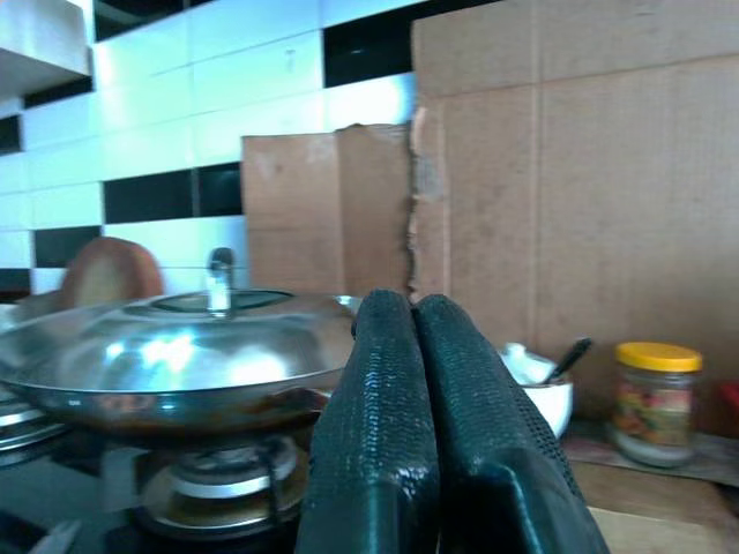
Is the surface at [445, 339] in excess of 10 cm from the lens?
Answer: Nope
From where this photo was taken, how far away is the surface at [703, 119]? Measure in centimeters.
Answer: About 51.2 cm from the camera.
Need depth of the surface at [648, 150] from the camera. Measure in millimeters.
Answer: 536 mm.
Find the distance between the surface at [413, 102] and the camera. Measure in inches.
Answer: Roughly 25.9 in.
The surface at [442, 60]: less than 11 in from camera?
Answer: Nope
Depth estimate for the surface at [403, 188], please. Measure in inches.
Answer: About 26.4 in from the camera.
